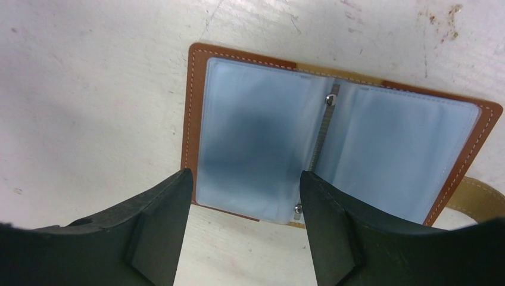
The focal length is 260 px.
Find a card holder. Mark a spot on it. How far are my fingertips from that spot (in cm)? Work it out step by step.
Where the fingertips would meet: pixel (245, 174), depth ~ 14.9 cm
Card holder: pixel (396, 153), depth ~ 14.0 cm
Forward = object depth - fingertip depth = 14.0 - 14.9 = -0.9 cm
Right of the fingertips ~ 8.3 cm
Down from the fingertips ~ -1.2 cm
Straight-line distance = sqrt(forward**2 + right**2 + down**2) = sqrt((-0.9)**2 + 8.3**2 + (-1.2)**2) = 8.4 cm
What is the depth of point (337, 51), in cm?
13.0
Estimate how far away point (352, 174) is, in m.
0.149
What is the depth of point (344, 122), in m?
0.139
